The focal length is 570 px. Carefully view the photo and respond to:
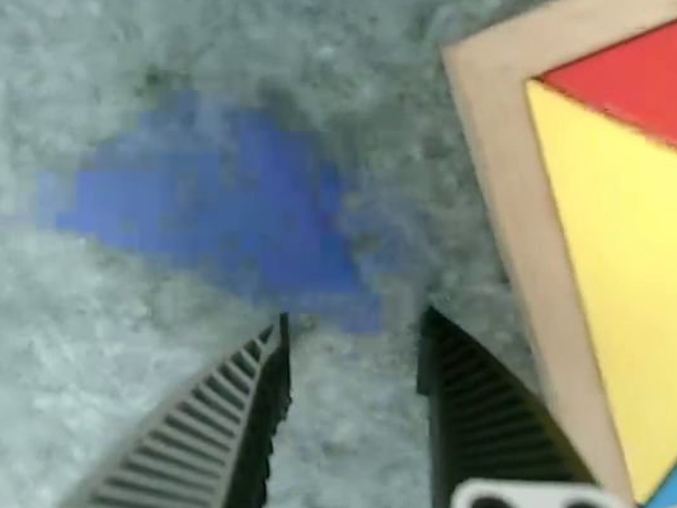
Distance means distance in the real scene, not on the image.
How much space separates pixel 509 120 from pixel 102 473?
3.28 inches

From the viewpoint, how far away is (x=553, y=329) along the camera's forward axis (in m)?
0.111

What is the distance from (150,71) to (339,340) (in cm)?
6.2

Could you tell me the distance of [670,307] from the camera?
10.7 cm

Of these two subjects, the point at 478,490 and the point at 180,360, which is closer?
the point at 478,490

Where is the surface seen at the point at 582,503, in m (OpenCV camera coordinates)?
(0.032, 0.032, 0.073)

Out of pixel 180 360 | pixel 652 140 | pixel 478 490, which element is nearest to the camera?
pixel 478 490

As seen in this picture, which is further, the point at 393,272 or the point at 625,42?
the point at 393,272

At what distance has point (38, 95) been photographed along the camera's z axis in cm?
10.3

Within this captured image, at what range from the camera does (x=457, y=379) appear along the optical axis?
0.332 ft

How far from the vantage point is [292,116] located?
103 mm

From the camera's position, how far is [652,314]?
10.8 centimetres

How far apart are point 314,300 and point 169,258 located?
29mm

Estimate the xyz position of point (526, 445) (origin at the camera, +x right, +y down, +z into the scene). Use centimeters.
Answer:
(2.9, 2.9, 8.7)

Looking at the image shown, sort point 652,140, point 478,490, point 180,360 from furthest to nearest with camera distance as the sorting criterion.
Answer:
point 180,360 → point 652,140 → point 478,490

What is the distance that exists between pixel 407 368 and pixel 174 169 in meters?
0.061

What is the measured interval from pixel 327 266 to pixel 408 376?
3.0cm

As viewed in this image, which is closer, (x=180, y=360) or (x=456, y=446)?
(x=456, y=446)

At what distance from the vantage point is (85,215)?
110mm

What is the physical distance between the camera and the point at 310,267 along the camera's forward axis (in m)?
0.113

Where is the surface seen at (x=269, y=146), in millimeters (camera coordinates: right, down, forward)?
(-12, -20, 105)

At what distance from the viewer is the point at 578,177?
99 mm

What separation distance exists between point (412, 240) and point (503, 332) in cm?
2.8
